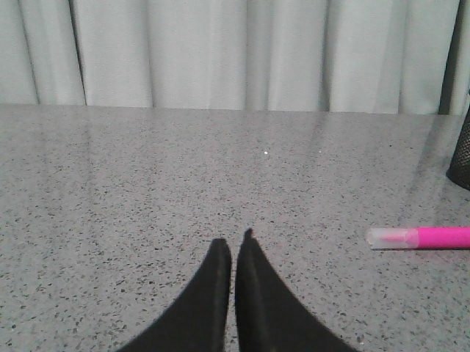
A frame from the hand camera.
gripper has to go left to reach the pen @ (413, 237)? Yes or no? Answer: no
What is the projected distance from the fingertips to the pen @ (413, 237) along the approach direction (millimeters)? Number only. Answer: 137
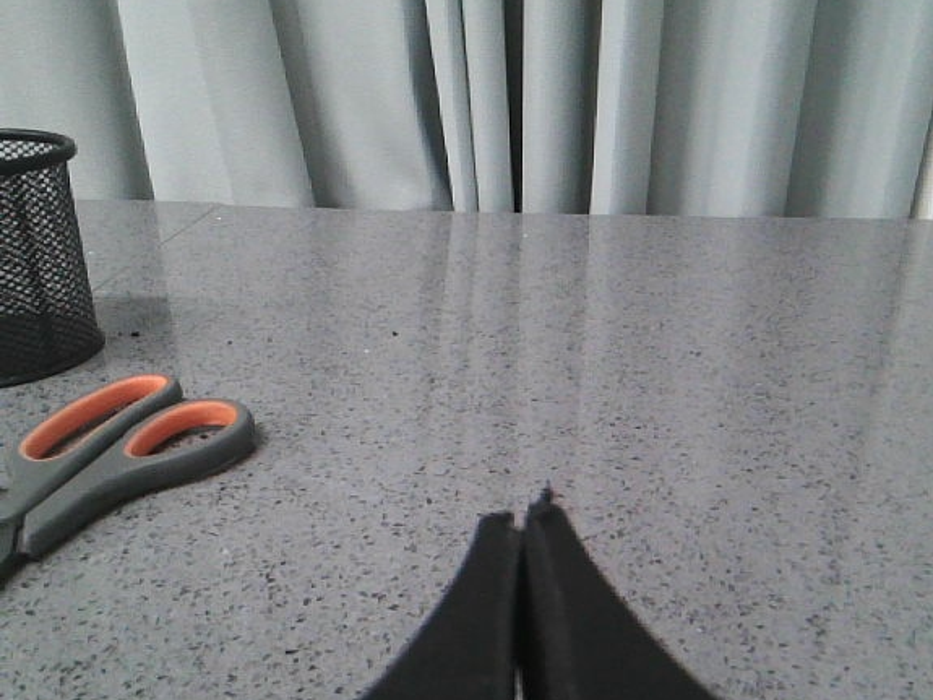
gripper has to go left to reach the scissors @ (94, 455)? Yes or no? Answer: yes
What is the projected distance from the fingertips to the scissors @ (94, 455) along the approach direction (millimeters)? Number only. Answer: 156
